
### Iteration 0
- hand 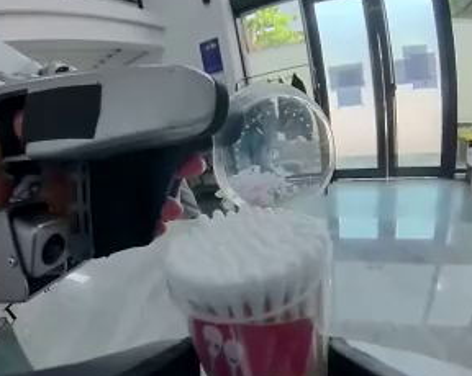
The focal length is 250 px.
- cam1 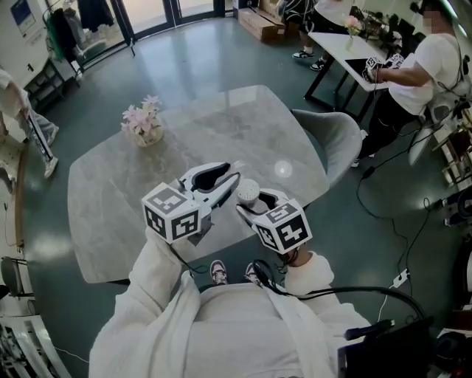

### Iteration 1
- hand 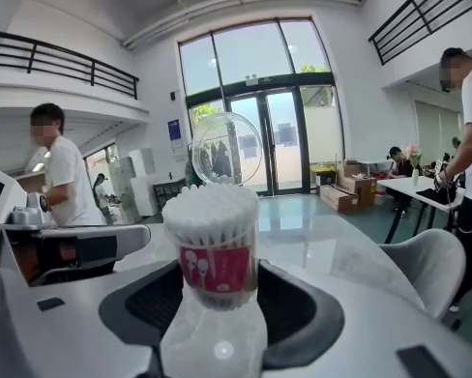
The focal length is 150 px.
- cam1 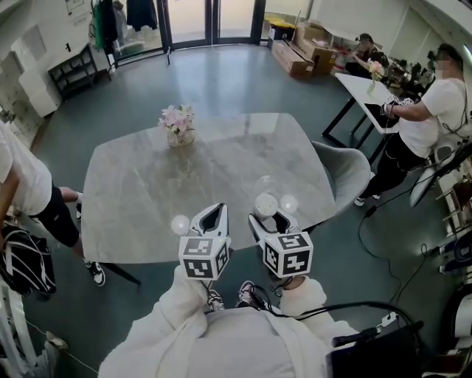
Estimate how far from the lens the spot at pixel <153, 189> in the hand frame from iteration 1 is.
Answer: About 3.11 m.
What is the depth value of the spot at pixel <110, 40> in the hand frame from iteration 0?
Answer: About 2.63 m.
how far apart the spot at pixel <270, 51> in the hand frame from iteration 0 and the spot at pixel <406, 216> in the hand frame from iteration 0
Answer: About 2.55 m.
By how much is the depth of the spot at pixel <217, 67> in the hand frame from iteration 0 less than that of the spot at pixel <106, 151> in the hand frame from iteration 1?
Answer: 0.55 m.
